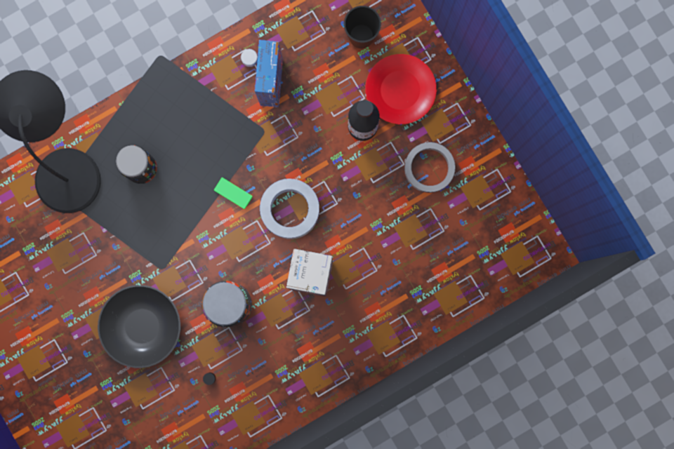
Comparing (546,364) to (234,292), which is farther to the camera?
(546,364)

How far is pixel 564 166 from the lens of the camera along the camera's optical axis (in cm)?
223.7

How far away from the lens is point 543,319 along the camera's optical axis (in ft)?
10.767

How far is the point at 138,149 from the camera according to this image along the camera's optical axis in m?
2.481

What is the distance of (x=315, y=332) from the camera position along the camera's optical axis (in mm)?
2577

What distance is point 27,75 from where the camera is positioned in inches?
91.93

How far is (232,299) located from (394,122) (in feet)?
1.597

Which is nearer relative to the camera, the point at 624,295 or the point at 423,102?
the point at 423,102

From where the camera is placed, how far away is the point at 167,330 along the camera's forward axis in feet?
8.426

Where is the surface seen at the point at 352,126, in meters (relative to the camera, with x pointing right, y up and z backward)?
(0.029, 0.187, -2.478)

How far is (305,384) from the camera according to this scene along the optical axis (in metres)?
2.570

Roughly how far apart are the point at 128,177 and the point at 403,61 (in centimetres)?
59.4

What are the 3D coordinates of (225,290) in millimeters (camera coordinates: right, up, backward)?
(-211, -124, -2454)

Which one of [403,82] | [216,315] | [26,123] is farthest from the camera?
[403,82]

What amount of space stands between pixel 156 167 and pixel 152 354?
373 mm

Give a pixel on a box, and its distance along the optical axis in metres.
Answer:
(269,73), 2.447 metres

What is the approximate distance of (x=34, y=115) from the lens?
2288 millimetres

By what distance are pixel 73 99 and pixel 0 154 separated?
233 millimetres
